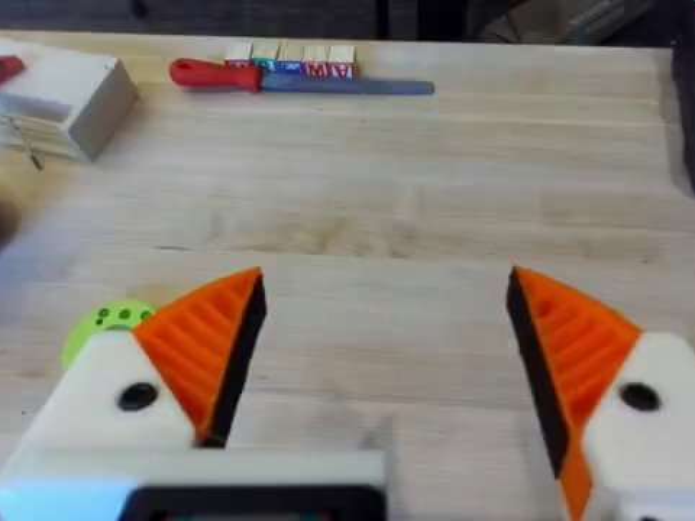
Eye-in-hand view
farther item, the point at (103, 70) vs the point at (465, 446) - the point at (103, 70)
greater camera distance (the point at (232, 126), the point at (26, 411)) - the point at (232, 126)
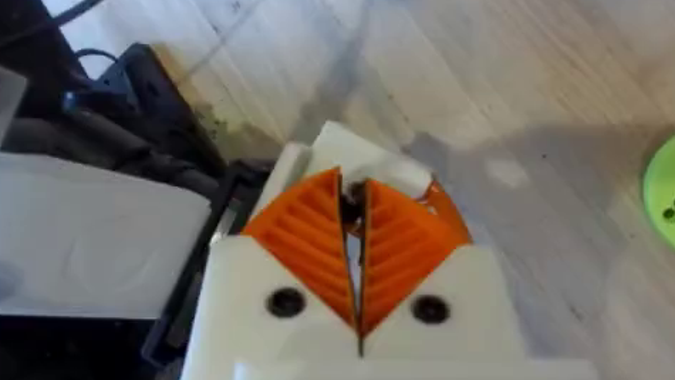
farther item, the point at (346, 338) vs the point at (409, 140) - the point at (409, 140)
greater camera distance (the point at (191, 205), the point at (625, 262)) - the point at (625, 262)
